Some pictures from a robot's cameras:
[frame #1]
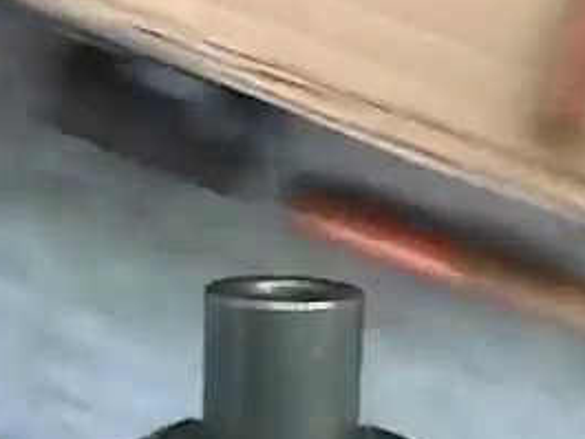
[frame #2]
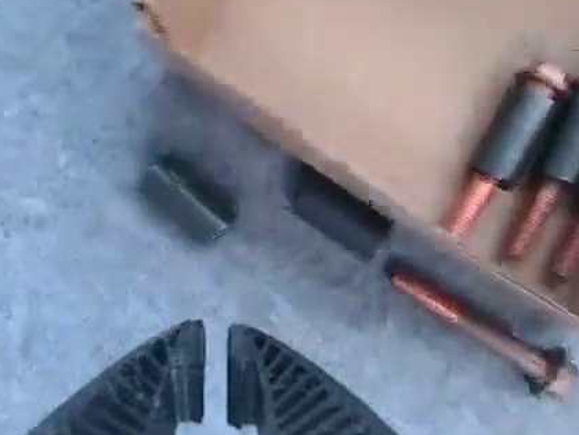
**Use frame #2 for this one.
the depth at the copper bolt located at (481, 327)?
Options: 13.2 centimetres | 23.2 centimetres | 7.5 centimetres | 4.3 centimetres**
23.2 centimetres

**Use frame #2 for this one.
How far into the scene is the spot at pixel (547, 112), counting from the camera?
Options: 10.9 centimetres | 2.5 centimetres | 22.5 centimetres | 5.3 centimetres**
22.5 centimetres

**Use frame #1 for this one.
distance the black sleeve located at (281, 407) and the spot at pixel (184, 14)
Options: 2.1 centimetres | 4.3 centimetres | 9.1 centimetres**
9.1 centimetres

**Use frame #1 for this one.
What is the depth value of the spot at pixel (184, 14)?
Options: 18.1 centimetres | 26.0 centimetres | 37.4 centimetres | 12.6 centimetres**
18.1 centimetres

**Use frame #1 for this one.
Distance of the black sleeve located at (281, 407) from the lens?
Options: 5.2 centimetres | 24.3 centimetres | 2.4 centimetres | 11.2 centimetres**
11.2 centimetres

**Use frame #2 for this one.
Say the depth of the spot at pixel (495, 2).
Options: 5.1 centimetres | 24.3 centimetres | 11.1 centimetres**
24.3 centimetres

